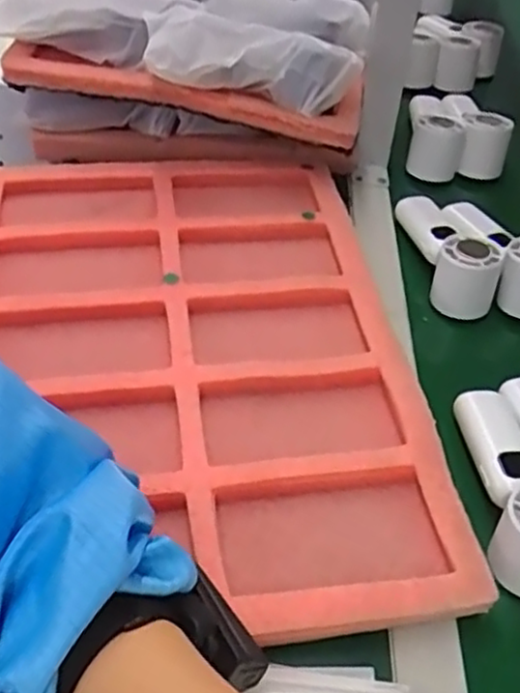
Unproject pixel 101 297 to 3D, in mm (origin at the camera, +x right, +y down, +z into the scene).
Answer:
(-127, -39, 563)

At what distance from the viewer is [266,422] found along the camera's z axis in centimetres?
49.8

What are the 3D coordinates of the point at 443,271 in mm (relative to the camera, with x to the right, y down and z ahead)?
(158, -65, 589)

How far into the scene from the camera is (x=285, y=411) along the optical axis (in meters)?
0.507

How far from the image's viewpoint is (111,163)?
26.75 inches

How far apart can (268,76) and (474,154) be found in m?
0.239

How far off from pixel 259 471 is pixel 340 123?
36.9 centimetres

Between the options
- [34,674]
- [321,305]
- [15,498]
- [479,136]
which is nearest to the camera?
[34,674]

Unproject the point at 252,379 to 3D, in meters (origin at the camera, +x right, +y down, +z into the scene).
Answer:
(-0.005, 0.025, 0.507)

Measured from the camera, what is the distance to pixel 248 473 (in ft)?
1.462

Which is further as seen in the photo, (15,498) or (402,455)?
(402,455)

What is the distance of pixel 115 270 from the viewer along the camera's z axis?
590 mm

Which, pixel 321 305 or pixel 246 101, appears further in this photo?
pixel 246 101

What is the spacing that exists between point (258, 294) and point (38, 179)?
0.848ft

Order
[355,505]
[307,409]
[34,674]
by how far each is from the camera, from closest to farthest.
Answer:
[34,674] < [355,505] < [307,409]

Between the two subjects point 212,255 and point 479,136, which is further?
point 479,136

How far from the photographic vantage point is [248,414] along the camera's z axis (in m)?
0.503

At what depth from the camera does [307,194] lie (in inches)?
27.30

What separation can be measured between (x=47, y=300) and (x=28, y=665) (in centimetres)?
34.2

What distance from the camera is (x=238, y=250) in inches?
24.64

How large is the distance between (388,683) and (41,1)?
2.162 ft

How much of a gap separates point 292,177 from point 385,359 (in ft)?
0.873

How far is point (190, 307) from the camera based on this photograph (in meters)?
0.560
